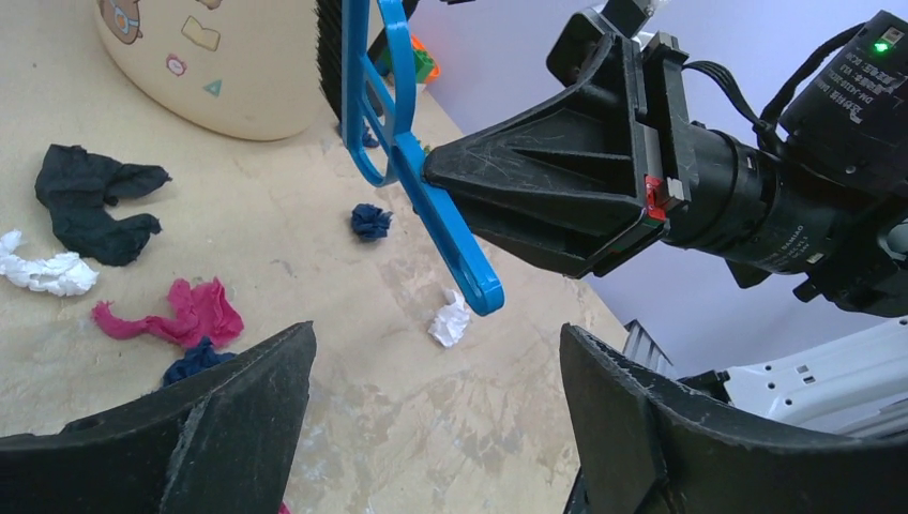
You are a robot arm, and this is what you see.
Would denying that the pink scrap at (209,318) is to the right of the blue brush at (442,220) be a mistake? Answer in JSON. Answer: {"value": "no"}
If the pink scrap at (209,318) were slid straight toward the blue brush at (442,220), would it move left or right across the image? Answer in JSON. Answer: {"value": "right"}
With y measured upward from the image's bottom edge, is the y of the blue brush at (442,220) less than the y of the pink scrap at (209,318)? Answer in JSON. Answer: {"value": "no"}
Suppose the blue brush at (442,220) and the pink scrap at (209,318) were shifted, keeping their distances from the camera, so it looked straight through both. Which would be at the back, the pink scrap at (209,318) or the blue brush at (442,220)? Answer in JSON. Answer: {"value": "the pink scrap"}
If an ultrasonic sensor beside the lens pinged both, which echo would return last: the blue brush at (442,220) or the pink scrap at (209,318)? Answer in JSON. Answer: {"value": "the pink scrap"}
